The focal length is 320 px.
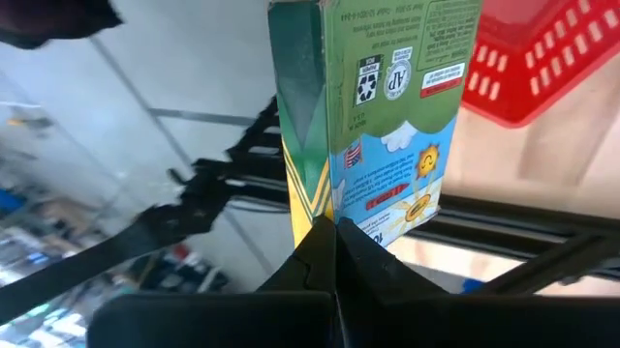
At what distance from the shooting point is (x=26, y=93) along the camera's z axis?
259.6 cm

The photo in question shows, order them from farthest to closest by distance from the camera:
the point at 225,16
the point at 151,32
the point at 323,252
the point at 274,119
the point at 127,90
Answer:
the point at 127,90, the point at 151,32, the point at 225,16, the point at 274,119, the point at 323,252

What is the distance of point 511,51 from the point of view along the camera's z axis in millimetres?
192

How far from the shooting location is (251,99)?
5.233 ft

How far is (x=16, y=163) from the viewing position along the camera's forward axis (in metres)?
3.863

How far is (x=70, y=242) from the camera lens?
415.3 cm

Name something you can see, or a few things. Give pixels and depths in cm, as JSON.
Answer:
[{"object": "green card box", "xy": [387, 107], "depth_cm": 10.0}]

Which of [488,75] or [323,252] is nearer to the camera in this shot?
[323,252]

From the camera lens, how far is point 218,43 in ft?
4.590

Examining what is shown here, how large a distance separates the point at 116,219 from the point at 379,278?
5236 millimetres

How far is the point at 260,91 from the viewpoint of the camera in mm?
1528

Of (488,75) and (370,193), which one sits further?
(488,75)

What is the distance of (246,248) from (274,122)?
316.7 centimetres

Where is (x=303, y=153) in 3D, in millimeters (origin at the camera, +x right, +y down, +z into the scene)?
(-1, -7, 97)

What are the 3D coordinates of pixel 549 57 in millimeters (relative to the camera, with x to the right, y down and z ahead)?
(132, -64, 169)

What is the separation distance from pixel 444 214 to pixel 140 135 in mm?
2517

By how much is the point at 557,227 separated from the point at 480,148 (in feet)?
0.352

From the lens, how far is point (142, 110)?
82.68 inches
